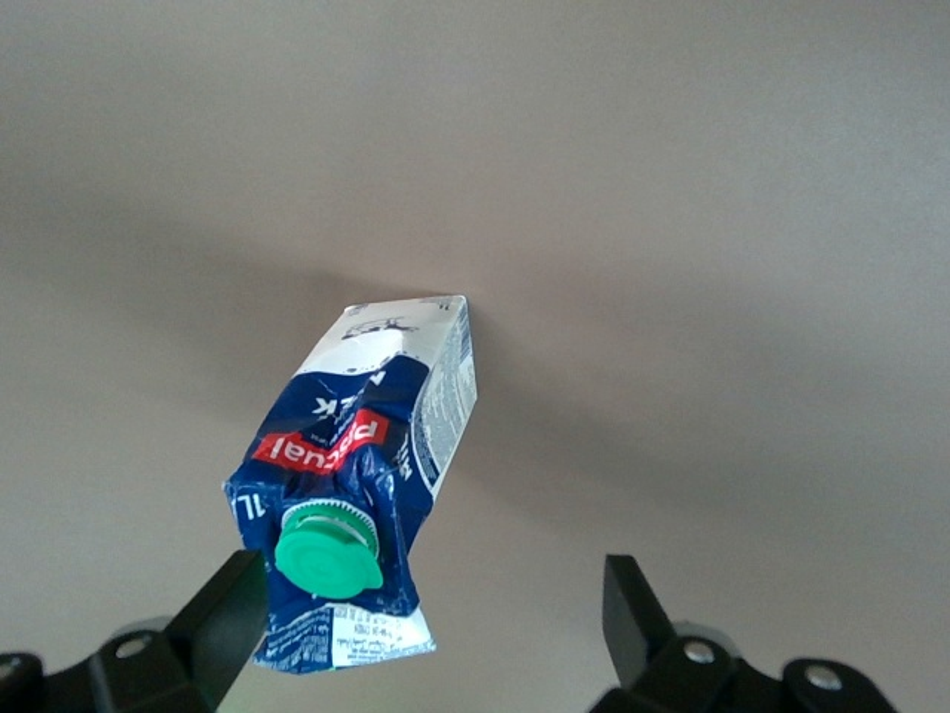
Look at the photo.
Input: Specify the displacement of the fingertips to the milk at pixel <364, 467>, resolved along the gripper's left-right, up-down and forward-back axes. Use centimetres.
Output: Left: 2.5 cm; up: 2.4 cm; forward: 1.9 cm
